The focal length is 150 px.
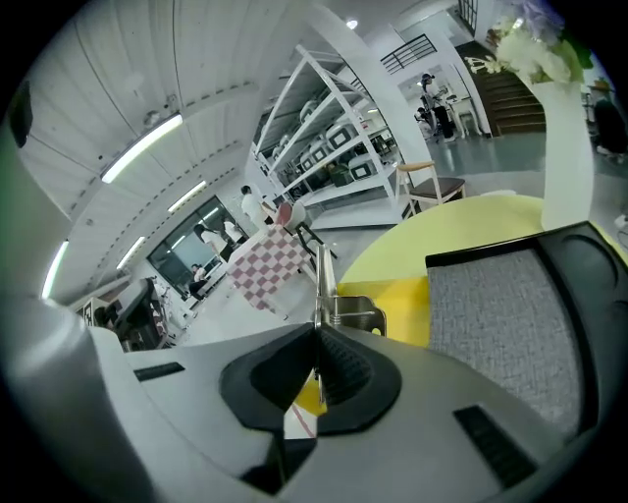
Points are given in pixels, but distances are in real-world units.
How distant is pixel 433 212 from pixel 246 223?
5560 mm

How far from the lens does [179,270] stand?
422.3 centimetres

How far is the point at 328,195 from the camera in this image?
201.2cm

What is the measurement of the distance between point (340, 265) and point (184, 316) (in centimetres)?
628.8

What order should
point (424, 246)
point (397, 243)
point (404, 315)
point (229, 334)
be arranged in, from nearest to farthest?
point (404, 315)
point (424, 246)
point (397, 243)
point (229, 334)

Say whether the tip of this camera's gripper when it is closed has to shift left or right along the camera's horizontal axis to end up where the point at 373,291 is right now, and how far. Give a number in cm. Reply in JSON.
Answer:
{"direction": "right", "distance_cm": 10.6}

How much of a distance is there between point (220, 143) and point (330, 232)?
357.1 centimetres

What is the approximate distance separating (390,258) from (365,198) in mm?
2373

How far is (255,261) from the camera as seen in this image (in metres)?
1.275

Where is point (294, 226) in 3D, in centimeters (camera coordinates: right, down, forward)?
(-28.9, -32.9, 187.6)

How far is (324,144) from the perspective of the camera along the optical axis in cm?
159.7

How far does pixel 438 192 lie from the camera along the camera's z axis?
0.856m

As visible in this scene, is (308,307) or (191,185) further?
(191,185)

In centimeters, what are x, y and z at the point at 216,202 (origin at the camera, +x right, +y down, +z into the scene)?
(-356.2, -173.7, 451.9)

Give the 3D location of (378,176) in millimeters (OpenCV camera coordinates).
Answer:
(652, -813, 1432)

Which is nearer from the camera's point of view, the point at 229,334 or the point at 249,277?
the point at 249,277

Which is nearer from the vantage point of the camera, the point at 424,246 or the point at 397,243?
the point at 424,246

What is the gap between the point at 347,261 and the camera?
1750 mm

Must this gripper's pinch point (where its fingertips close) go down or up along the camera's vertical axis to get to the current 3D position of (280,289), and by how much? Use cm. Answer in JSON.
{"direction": "down", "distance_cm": 49.2}

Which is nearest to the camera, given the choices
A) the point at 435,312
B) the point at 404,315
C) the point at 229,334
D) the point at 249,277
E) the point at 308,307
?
the point at 435,312

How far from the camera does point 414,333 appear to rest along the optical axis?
174mm

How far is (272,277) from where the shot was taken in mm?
1370

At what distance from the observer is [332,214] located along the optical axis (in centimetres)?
287.2

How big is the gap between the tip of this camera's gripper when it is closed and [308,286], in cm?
173.3

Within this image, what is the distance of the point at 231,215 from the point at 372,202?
473.2cm

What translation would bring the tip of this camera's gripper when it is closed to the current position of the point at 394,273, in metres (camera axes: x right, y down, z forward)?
(0.174, -0.007, 0.192)

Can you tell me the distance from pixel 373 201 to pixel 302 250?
151.5cm
